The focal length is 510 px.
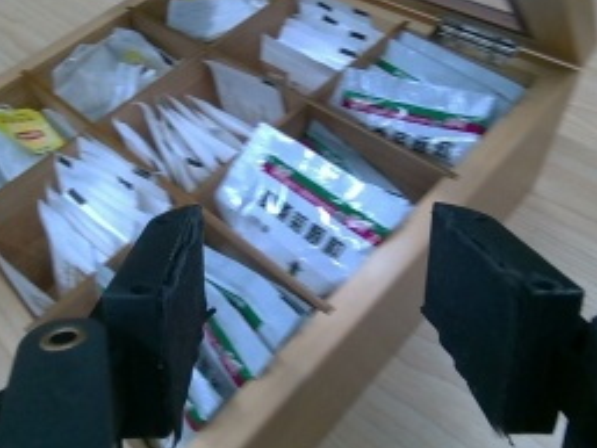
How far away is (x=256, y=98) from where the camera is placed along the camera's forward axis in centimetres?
23.6

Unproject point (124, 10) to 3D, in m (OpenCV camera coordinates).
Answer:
(-0.099, -0.122, 0.279)

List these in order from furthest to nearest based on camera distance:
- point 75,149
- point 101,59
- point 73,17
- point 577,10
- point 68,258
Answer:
point 73,17 → point 101,59 → point 75,149 → point 68,258 → point 577,10

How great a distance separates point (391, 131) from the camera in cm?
20.9

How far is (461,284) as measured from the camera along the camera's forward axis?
0.090 m

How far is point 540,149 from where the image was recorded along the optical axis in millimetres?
229

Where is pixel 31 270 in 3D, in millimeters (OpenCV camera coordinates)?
(-127, 22, 234)

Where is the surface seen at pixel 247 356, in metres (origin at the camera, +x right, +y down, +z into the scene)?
(-0.015, 0.040, 0.152)

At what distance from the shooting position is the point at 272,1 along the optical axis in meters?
0.267

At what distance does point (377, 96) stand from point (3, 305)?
0.165 metres

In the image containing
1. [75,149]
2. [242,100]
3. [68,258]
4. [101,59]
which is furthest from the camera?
[101,59]

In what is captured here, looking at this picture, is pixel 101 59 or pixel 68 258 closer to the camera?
pixel 68 258

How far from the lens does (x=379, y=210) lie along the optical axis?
6.87 inches

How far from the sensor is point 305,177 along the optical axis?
0.625 feet

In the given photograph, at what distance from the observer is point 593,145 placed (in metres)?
0.283

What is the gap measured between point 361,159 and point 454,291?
128 millimetres

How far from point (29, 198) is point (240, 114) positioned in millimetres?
106

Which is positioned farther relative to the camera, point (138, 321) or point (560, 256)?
point (560, 256)

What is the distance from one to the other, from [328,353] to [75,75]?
208 mm

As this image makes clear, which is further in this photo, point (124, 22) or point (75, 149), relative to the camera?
point (124, 22)

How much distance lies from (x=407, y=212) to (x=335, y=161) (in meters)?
0.056

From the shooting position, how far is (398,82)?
21.3 cm

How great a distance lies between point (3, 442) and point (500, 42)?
0.232 m
